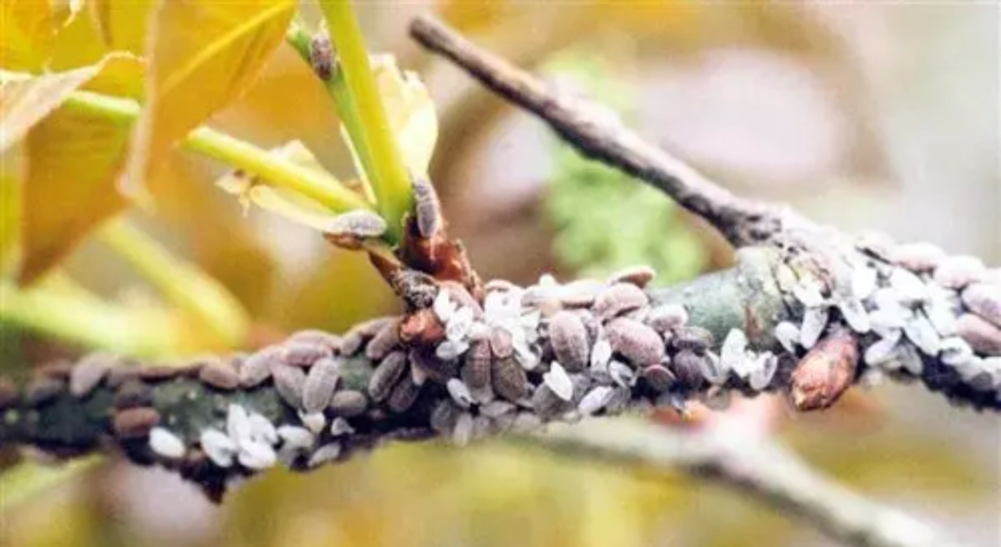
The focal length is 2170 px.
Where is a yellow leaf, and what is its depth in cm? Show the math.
Pixel: (71, 173)
Edge pixels: (29, 281), (119, 55)
Size in the image = √((119 - 29)² + (281 - 55)²) = 243 px
True size ≈ 1.5 cm
Depth = focal length × true size / size in the image = 2170 × 1.5 / 243 = 13.4 cm
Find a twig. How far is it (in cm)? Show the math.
Pixel: (607, 139)
Edge pixels: (411, 27), (771, 235)
Size in the image = √((771 - 411)² + (235 - 27)²) = 416 px
True size ≈ 2.7 cm
Depth = focal length × true size / size in the image = 2170 × 2.7 / 416 = 14.1 cm
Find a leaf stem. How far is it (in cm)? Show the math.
Pixel: (233, 155)
Edge pixels: (73, 95), (369, 207)
Size in the image = √((369 - 73)² + (207 - 95)²) = 316 px
True size ≈ 1.8 cm
Depth = focal length × true size / size in the image = 2170 × 1.8 / 316 = 12.4 cm
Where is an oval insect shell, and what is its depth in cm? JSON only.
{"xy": [569, 341], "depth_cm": 12.2}
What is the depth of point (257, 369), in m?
0.13
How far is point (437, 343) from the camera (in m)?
0.12
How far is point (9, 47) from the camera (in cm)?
12.3
